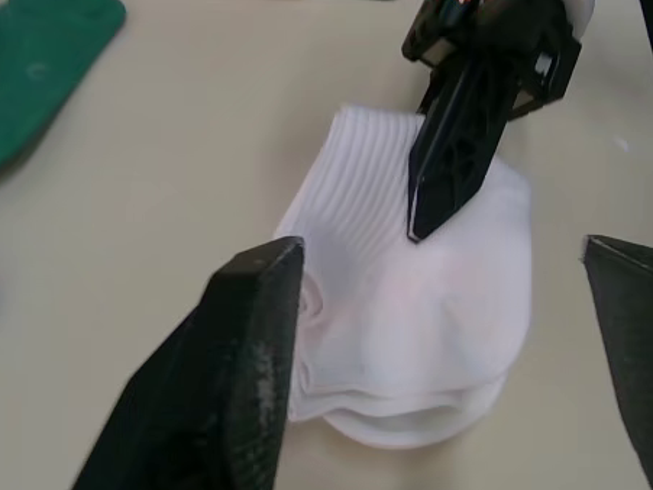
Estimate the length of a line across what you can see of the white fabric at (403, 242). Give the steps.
Real span ≈ 11.4 cm
Endpoints: (403, 115), (403, 445)
Apparent span = 445 - 115 = 330 px
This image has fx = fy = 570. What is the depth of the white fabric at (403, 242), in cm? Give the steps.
Distance from the camera = focal length × real span / apparent span = 570 × 11.4 / 330 = 19.7 cm
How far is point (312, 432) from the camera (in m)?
0.19
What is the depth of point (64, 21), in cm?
36.3
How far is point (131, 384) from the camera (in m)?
0.06
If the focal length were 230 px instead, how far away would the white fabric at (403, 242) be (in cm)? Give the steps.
Distance from the camera = focal length × real span / apparent span = 230 × 11.4 / 330 = 7.9 cm
